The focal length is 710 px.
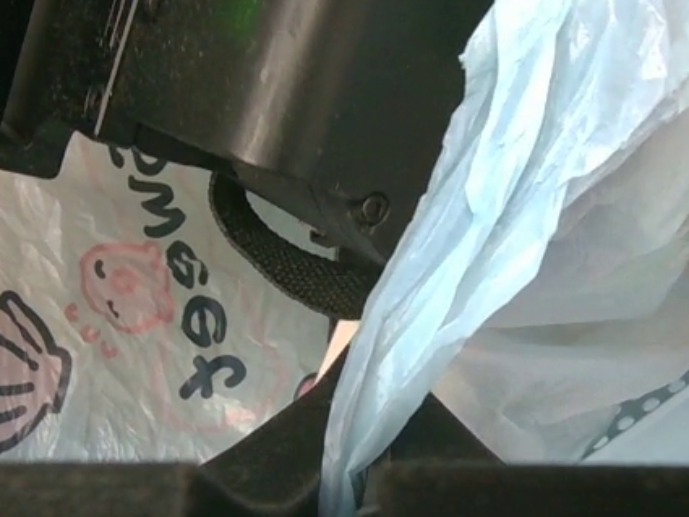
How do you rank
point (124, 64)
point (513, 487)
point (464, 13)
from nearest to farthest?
point (513, 487) → point (464, 13) → point (124, 64)

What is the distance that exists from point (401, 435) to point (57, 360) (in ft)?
0.611

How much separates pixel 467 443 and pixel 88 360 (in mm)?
193

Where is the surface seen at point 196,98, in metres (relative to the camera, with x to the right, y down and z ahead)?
(-0.023, -0.025, 0.111)

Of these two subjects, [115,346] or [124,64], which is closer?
[124,64]

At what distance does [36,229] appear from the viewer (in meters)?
0.255

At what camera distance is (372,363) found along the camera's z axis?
0.283ft

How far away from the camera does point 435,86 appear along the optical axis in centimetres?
10.4

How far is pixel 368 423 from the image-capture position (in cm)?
8.5

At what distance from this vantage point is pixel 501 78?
94mm

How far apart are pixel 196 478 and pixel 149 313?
238 millimetres

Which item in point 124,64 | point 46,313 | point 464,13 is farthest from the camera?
point 46,313

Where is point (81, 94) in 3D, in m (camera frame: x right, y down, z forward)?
(-0.050, -0.031, 0.139)

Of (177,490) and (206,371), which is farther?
(206,371)

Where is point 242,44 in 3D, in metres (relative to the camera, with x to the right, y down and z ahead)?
(-0.014, -0.031, 0.103)

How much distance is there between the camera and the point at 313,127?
0.323ft

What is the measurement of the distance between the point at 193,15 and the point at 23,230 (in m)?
0.167

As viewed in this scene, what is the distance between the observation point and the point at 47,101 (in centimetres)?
14.3

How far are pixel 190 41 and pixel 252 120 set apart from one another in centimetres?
2.3

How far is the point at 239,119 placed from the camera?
10.2cm

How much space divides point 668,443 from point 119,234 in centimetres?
32.1

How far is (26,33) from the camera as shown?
0.443 feet

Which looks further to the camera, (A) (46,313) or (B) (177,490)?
(A) (46,313)
